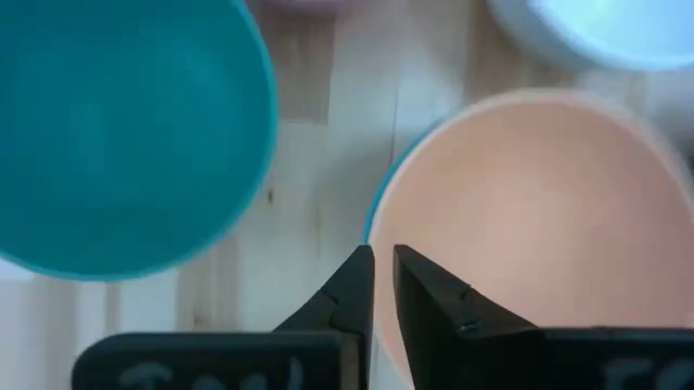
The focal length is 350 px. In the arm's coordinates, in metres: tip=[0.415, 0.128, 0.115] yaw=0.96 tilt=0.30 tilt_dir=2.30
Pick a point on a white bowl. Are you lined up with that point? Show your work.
White bowl: at (620, 34)
Where the gripper would land: (351, 213)
Gap right in the image ≈ 0.180 m
Gap up in the image ≈ 0.120 m
Image right, in the arm's axes = (cos(yaw), sin(yaw)) = (cos(0.96), sin(0.96)) = (0.574, 0.819)
Image up, in the arm's axes = (-sin(yaw), cos(yaw)) = (-0.819, 0.574)
Move = gap right × image right + gap up × image up = 0.180 × (0.574, 0.819) + 0.120 × (-0.819, 0.574) = (0.005, 0.216) m
Target = tip + move = (0.415, 0.128) + (0.005, 0.216) = (0.420, 0.344) m
Distance to move = √(0.005² + 0.216²) = 0.216 m
Lined up (within 0.02 m)? 0.216 ≥ 0.02, so no
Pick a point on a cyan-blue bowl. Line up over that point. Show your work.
Cyan-blue bowl: at (138, 99)
Where the gripper would land: (351, 213)
Gap right in the image ≈ -0.125 m
Gap up in the image ≈ 0.069 m
Image right, in the arm's axes = (cos(yaw), sin(yaw)) = (cos(0.96), sin(0.96)) = (0.574, 0.819)
Image up, in the arm's axes = (-sin(yaw), cos(yaw)) = (-0.819, 0.574)
Move = gap right × image right + gap up × image up = -0.125 × (0.574, 0.819) + 0.069 × (-0.819, 0.574) = (-0.128, -0.063) m
Target = tip + move = (0.415, 0.128) + (-0.128, -0.063) = (0.287, 0.065) m
Distance to move = √((-0.128)² + (-0.063)²) = 0.143 m
Lined up already (within 0.02 m)? 0.143 ≥ 0.02, so no
